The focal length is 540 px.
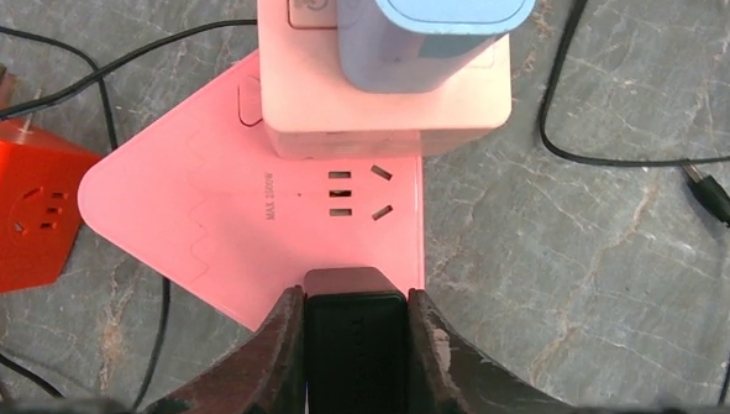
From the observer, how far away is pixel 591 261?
0.673 ft

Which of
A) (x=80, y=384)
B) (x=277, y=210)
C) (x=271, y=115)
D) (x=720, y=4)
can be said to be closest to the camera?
(x=271, y=115)

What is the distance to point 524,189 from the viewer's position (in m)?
0.208

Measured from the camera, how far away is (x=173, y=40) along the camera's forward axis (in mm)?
224

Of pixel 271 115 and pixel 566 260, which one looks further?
pixel 566 260

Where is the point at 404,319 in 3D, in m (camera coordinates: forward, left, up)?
(0.130, -0.010, -0.028)

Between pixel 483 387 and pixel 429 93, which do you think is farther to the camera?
pixel 429 93

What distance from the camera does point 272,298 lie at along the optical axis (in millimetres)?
176

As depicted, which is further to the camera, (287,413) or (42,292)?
(42,292)

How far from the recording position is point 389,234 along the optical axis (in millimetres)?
180

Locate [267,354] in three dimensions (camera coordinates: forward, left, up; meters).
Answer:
(0.098, 0.018, -0.027)

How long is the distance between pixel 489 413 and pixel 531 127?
159mm

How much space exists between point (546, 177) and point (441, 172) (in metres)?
0.041

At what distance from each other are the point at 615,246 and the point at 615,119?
0.160ft

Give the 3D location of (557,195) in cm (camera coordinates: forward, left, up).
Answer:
(20.7, -7.5, 0.4)

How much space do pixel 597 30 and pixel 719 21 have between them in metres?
0.044

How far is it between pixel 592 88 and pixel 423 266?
9.7 centimetres

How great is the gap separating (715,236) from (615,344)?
0.055 metres

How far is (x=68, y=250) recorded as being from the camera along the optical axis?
225 millimetres

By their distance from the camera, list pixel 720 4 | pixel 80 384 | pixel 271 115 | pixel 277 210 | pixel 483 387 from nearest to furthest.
pixel 483 387, pixel 271 115, pixel 277 210, pixel 720 4, pixel 80 384

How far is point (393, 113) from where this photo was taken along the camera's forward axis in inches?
4.86

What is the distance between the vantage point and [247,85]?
0.572 feet

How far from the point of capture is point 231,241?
0.576ft
